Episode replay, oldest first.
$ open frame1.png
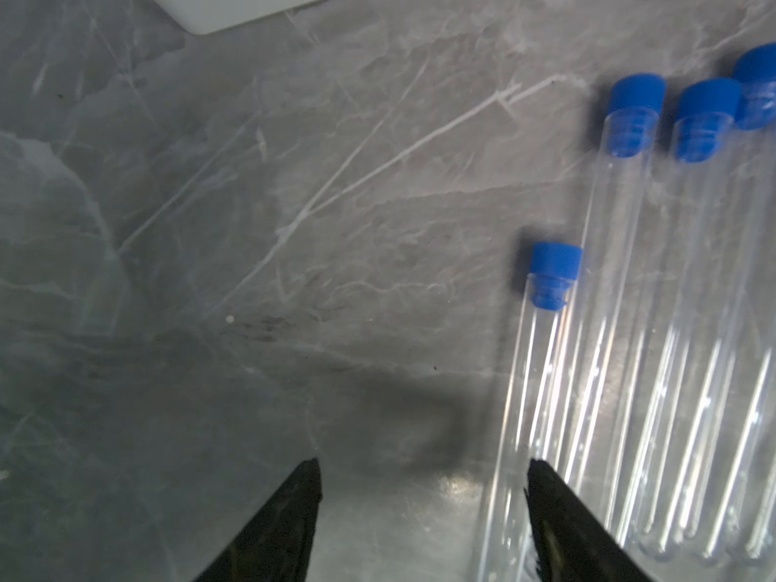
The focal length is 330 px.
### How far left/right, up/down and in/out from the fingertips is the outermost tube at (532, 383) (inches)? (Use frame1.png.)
right: 1.5, up: 0.3 and forward: 1.1

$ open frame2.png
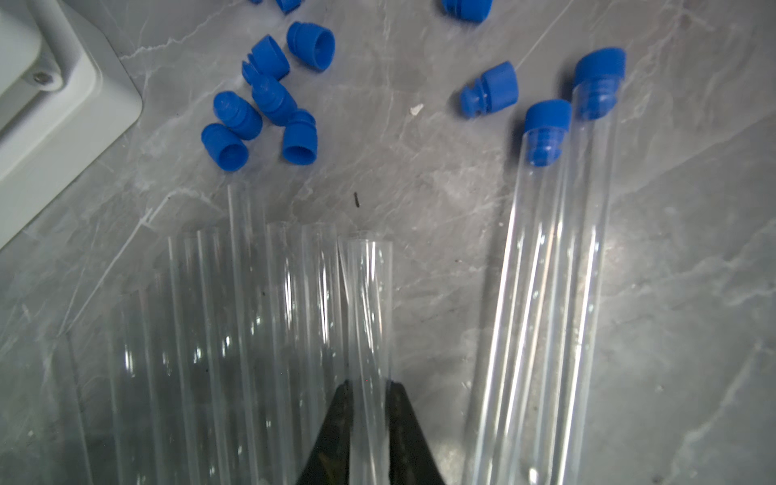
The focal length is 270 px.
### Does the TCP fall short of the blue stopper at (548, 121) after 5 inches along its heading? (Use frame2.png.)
no

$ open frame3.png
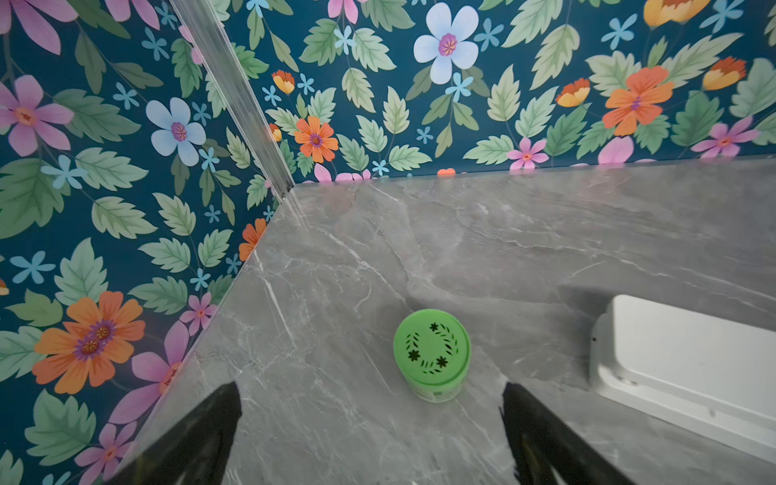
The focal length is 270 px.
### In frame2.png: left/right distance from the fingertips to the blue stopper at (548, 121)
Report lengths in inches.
right: 2.6

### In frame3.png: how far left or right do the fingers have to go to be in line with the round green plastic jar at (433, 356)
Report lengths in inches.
right: 1.9

